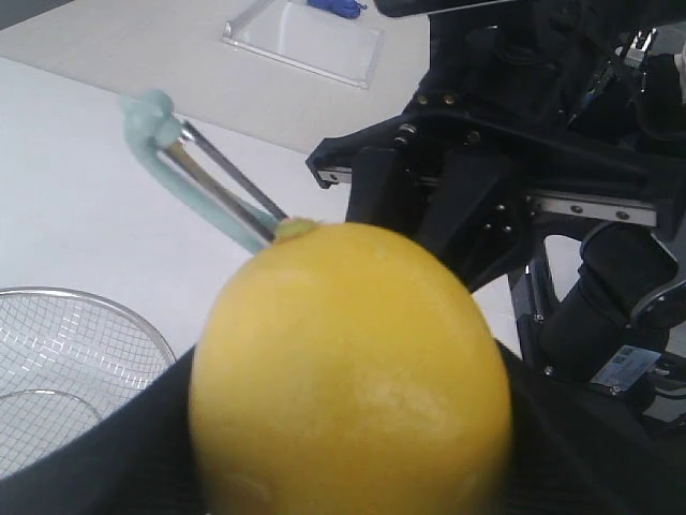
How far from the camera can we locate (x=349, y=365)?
7.5 centimetres

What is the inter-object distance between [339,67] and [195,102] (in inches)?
14.29

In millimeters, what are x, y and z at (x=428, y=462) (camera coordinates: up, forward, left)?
(-32, 74, -12)

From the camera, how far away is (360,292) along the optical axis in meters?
0.080

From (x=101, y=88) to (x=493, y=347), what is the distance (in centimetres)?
82.6

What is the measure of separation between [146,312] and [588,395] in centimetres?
41.6

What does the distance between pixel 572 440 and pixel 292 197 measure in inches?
23.45

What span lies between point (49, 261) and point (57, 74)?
432 millimetres

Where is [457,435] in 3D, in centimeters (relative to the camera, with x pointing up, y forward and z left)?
(-2.9, 7.6, -1.7)

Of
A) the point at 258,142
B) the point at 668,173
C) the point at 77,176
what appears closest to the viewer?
the point at 668,173

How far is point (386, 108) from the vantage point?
0.976 metres

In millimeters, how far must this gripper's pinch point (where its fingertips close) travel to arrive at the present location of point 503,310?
507

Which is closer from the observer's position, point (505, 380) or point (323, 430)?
point (323, 430)

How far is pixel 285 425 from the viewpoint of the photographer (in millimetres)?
73

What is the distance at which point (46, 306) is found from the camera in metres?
0.367

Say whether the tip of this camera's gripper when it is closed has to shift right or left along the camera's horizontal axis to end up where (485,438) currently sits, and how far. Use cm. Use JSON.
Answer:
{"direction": "right", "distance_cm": 2.0}

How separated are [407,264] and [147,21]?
3.573ft

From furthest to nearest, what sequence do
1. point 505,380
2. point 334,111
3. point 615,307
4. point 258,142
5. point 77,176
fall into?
point 334,111 > point 258,142 > point 77,176 > point 615,307 > point 505,380

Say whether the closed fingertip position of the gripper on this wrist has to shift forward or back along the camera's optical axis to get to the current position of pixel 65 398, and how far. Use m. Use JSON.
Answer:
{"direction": "forward", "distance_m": 0.253}

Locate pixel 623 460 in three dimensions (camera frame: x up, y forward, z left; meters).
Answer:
(-0.030, 0.071, -0.037)

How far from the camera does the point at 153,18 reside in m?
1.037

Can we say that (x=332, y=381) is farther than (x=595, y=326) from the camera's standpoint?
No

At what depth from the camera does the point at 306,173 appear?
71.3 cm

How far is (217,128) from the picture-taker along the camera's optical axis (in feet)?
2.510

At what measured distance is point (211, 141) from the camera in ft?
2.390

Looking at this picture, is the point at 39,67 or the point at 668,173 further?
the point at 39,67

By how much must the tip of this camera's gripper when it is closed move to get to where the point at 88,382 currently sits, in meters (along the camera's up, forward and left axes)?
(-0.072, 0.254, 0.179)
